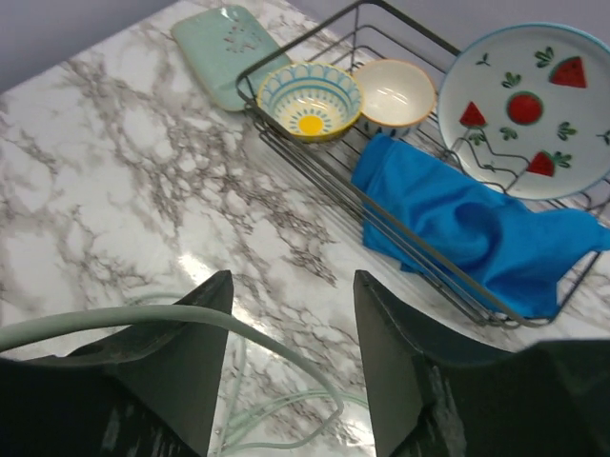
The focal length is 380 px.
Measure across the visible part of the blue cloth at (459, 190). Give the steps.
Physical size ≈ 21.4 cm
Opposite edges: (396, 141), (565, 272)
Size in the image = √((565 - 396)² + (272 - 141)²) = 214 px
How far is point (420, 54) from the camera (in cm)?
51.3
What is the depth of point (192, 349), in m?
0.10
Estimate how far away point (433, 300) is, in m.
0.44
